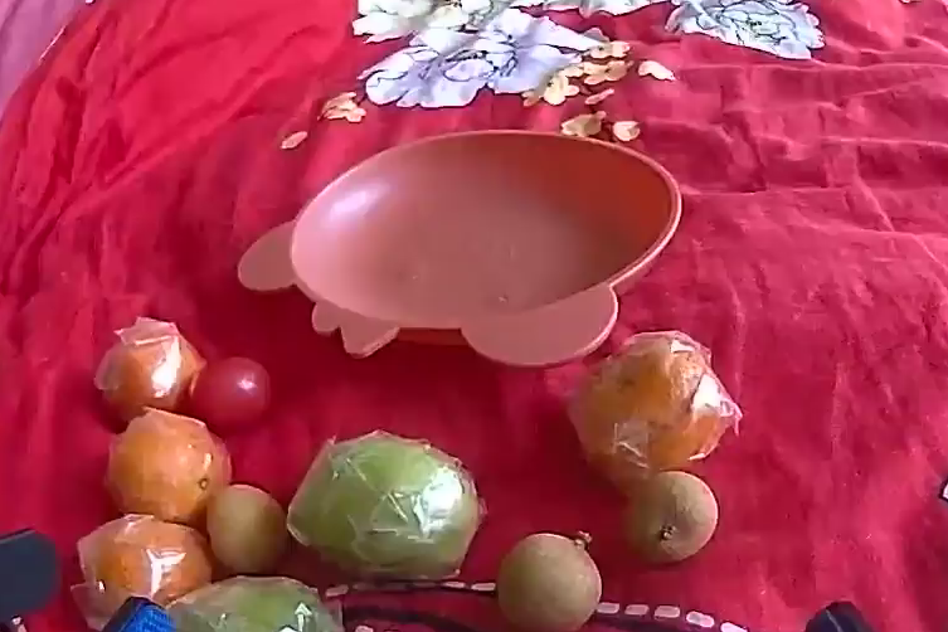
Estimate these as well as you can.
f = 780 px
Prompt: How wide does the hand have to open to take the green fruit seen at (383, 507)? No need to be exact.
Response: Approximately 5 centimeters

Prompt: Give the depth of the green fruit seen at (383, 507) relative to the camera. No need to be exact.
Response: Approximately 20 centimeters

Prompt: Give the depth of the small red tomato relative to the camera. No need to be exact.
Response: Approximately 26 centimeters

